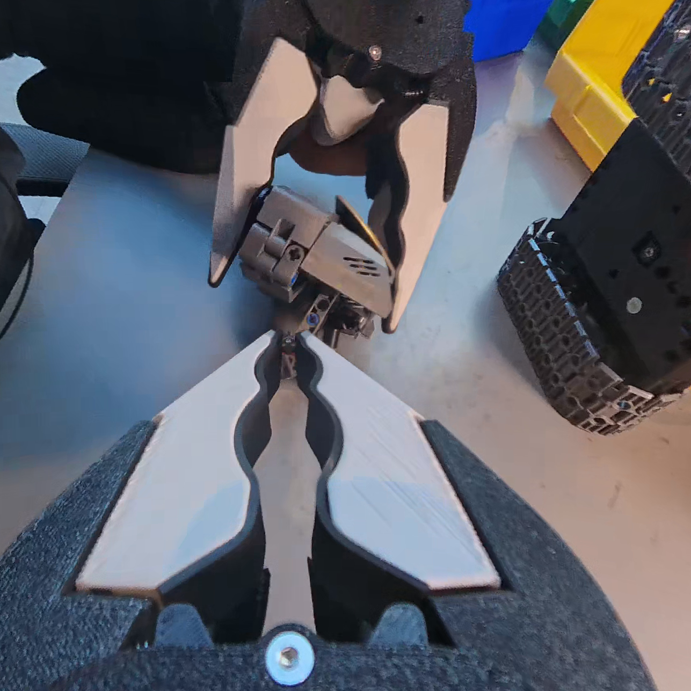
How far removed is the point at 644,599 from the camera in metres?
0.189

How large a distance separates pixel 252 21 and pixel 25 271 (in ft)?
0.557

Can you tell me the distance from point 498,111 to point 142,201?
1.153 feet

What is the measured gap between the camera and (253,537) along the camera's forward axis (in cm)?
6.8

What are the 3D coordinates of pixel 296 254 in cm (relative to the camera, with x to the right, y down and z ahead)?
(-2.2, -3.5, 17.4)

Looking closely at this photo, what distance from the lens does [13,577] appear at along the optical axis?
56mm

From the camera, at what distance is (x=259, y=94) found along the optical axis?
184 millimetres

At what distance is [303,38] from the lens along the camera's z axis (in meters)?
0.190

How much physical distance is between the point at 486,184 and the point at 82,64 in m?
0.309

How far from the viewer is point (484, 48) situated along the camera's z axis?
50.4 centimetres

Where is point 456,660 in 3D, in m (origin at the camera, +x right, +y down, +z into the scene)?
(0.013, 0.038, 0.051)

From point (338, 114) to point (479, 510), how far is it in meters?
0.206

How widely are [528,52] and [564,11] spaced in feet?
0.144

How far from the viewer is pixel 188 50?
28.3 cm

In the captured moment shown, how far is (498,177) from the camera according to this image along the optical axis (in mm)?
377

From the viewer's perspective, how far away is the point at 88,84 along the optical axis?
0.994ft

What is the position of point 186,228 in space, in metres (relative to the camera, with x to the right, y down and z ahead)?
(-0.103, -0.073, 0.269)
